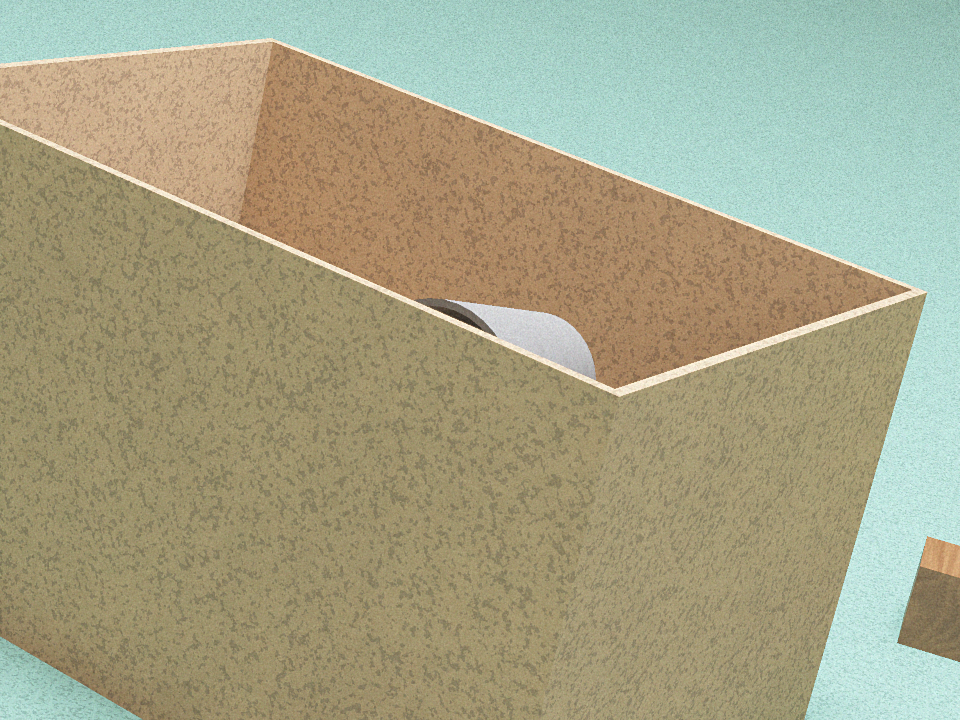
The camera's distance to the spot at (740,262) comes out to 1.134 metres.
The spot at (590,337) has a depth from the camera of 1.187 metres.
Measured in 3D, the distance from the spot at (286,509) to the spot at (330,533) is 0.023 metres.
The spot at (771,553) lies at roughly 1.051 metres from the camera.
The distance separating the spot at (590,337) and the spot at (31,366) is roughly 0.281 metres.
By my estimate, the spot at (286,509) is 0.976 metres from the camera.
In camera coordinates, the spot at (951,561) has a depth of 1.277 metres.
